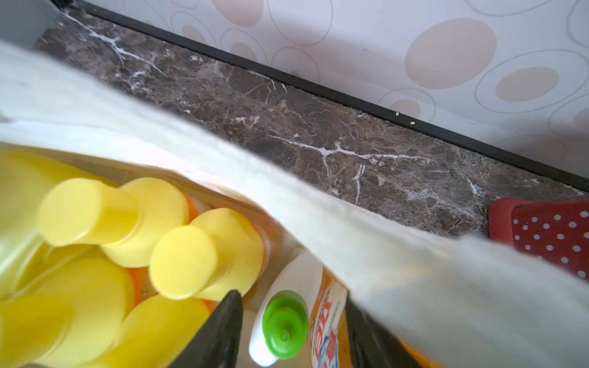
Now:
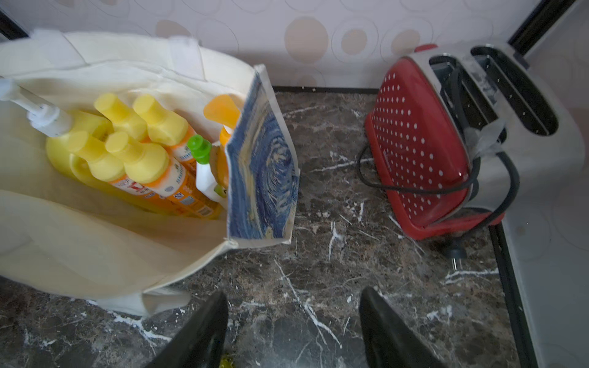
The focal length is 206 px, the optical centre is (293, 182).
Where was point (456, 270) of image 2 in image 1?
out of view
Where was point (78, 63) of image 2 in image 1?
out of view
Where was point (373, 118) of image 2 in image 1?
[520, 224]
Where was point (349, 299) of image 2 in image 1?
out of view
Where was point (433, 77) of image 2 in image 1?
out of view
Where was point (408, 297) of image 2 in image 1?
out of view
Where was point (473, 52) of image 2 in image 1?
out of view
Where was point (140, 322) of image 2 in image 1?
out of view
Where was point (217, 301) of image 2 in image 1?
on the gripper
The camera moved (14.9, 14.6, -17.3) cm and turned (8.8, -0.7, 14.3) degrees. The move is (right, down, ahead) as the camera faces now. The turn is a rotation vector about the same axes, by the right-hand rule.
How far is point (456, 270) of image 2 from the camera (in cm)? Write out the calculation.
Match in image 1: out of view, so can't triangulate
Depth by eye ≈ 36.4 cm
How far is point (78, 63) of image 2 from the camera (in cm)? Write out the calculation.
Match in image 1: out of view, so can't triangulate
Depth by eye ≈ 23.8 cm
